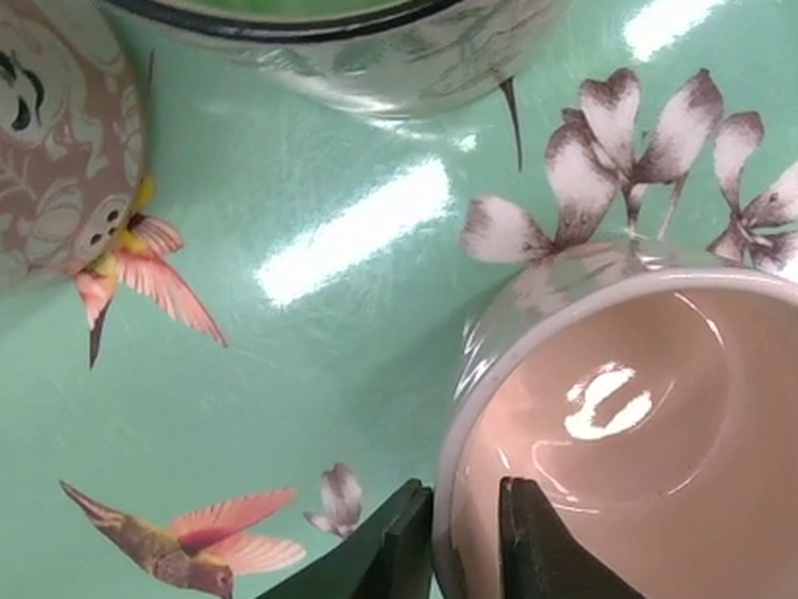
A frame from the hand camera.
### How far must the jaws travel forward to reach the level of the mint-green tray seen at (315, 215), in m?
The mint-green tray seen at (315, 215) lies ahead of the gripper tips, along the gripper axis, by 0.085 meters.

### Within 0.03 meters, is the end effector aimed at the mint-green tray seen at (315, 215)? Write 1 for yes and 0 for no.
0

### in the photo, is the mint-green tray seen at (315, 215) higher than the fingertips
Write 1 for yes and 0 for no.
1.

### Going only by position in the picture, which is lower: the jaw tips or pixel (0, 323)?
The jaw tips are lower in the picture.

